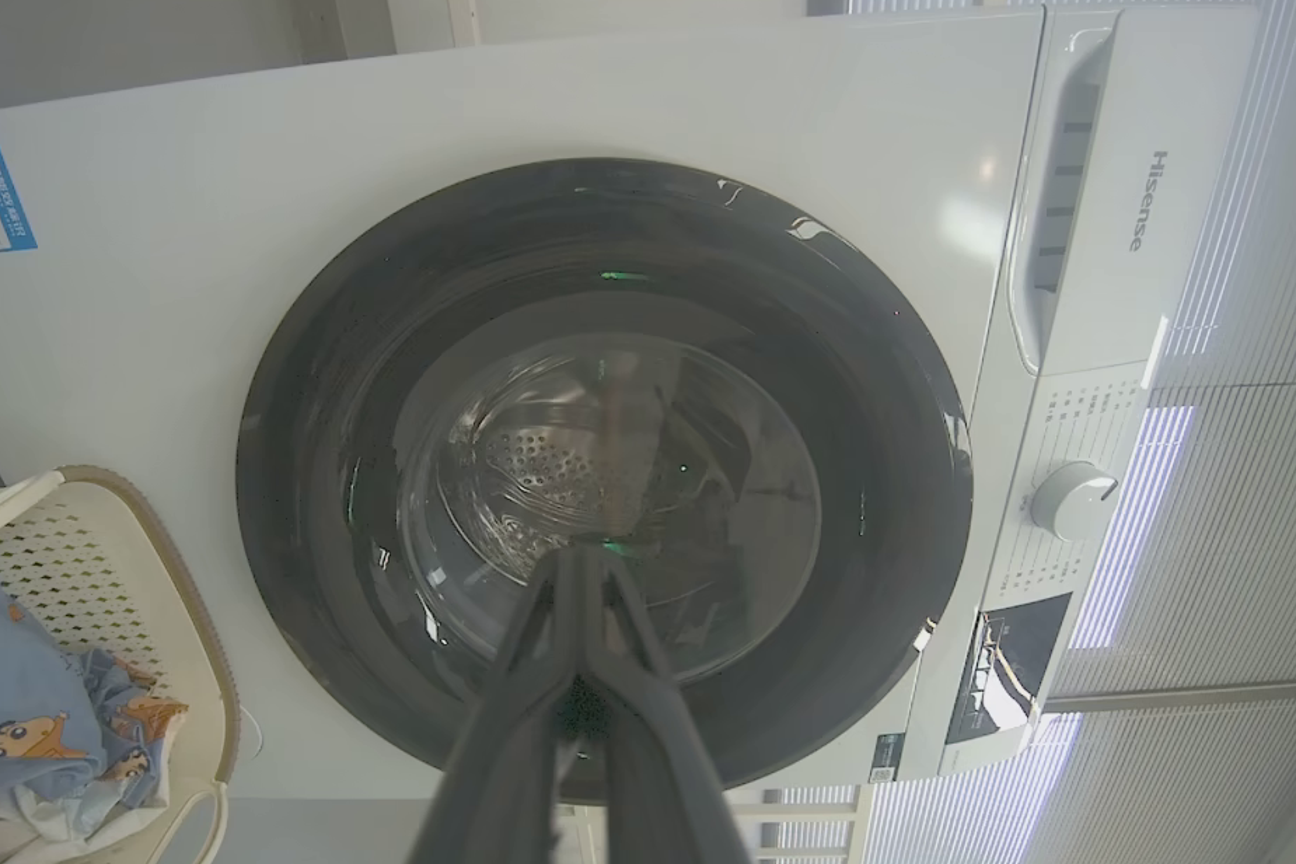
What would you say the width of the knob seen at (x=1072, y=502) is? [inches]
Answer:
1.9
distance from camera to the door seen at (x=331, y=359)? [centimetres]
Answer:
39.5
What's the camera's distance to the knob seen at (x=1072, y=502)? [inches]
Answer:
17.5
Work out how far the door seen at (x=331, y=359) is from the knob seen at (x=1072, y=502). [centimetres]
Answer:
47.1
